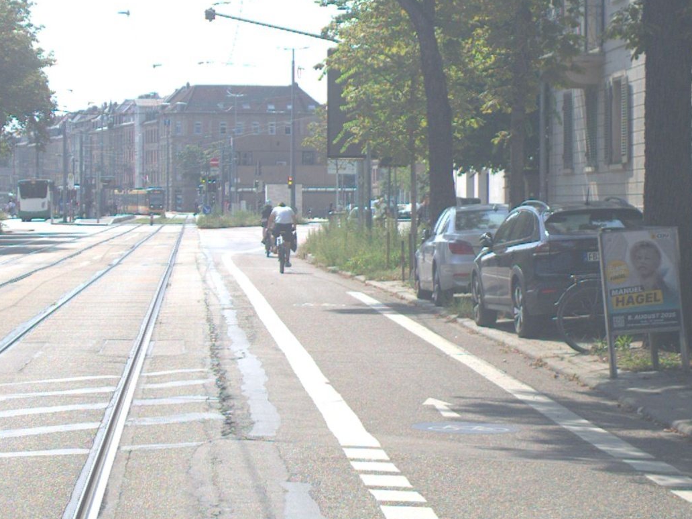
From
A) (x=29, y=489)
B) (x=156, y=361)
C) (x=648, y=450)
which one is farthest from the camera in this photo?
(x=156, y=361)

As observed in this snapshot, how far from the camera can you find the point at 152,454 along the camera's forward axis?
14.0m

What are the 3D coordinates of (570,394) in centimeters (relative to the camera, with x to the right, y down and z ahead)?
(187, 112, 1928)

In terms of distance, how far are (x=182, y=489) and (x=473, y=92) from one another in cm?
3487

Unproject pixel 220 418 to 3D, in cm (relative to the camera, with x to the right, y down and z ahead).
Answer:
(-89, 112, 1626)

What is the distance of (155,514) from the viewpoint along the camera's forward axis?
444 inches

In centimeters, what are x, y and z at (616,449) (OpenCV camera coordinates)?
(178, 125, 1528)

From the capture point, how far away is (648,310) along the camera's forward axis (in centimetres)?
1997

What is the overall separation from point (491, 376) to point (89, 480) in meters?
8.72

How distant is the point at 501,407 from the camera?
1795 centimetres

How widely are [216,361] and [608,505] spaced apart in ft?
32.2

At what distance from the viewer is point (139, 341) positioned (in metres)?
25.1

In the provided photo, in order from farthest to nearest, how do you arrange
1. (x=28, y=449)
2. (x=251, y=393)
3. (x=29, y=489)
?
(x=251, y=393) > (x=28, y=449) > (x=29, y=489)

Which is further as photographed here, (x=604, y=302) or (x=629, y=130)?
(x=629, y=130)

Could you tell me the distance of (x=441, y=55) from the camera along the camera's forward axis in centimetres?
4470

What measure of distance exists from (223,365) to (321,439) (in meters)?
6.27

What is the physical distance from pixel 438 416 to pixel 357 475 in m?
4.13

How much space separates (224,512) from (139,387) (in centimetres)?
776

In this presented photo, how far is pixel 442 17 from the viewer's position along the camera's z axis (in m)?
38.4

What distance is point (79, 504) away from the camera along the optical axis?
1167 centimetres

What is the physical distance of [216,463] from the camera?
13.6 m

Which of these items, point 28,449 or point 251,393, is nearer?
point 28,449

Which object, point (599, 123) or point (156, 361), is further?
point (599, 123)
